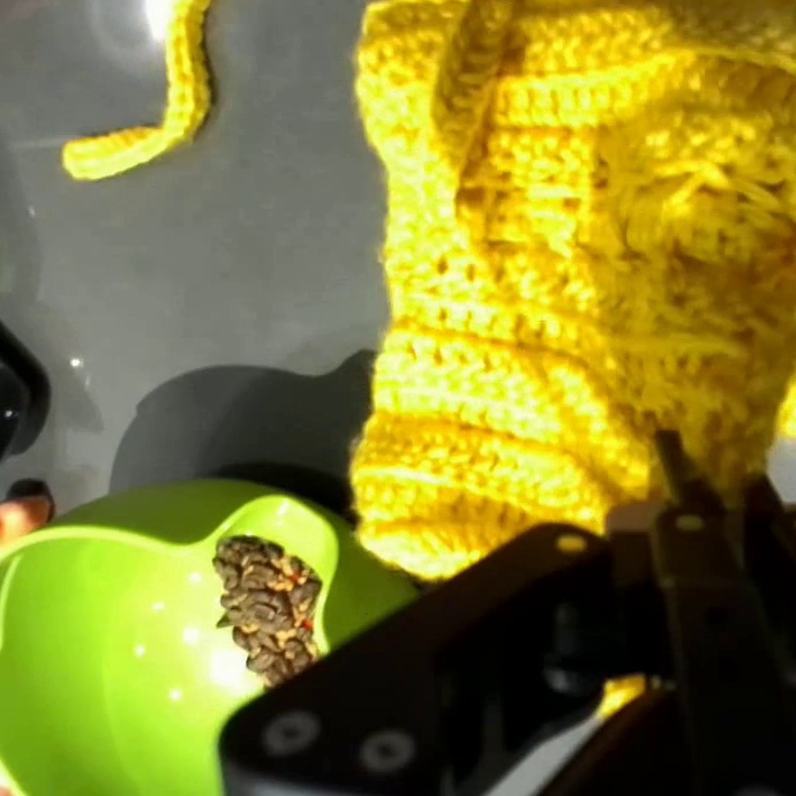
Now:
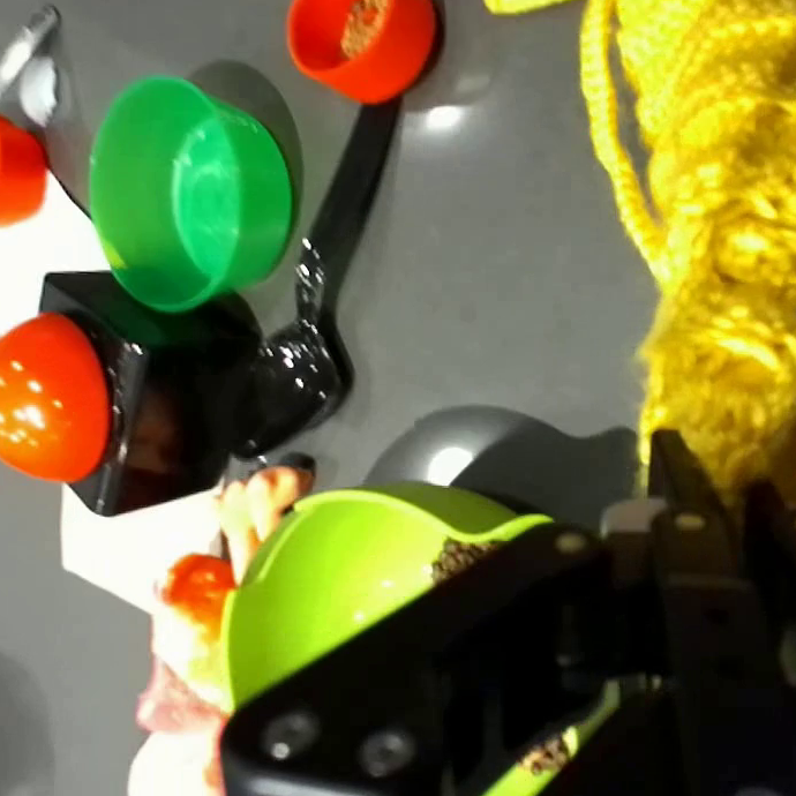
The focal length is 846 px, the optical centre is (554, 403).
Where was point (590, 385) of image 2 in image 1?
[312, 313]
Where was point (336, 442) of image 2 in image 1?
[67, 450]
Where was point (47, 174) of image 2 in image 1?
out of view
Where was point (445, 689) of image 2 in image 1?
on the gripper
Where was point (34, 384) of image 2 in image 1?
out of view
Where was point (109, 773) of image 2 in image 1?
out of view
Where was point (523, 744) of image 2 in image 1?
on the gripper
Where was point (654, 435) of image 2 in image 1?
moved
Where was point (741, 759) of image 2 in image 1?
on the gripper
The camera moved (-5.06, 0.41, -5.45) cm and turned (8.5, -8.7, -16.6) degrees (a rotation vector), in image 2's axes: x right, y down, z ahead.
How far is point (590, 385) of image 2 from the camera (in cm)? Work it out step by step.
Same point in image 1: (312, 313)
Lens distortion: small
With the camera's turn undone = (312, 313) rotated by (-8.5, 8.7, 16.6) degrees = (463, 393)
Disparity in x = 463 - 590 = -127 px
Pixels from centre = 463 - 554 = -91 px
Depth = (focal length * move right - pixels from centre * move ahead) / disparity = (846 * (-5.06) - (-91) * (-5.45)) / (-127) = (-4280.76 - 495.95) / (-127) = -4776.71 / (-127) = 37.6 cm
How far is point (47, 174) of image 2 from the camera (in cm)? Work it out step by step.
Same point in image 1: out of view, so can't triangulate
Depth ≈ 55.4 cm
